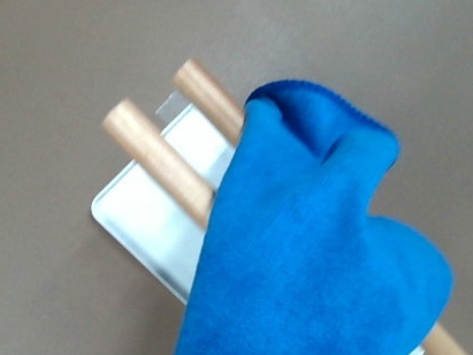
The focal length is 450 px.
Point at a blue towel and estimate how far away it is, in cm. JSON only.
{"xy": [315, 292], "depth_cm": 13.6}
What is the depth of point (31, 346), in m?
0.282
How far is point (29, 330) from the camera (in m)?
0.282
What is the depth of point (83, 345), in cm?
28.7
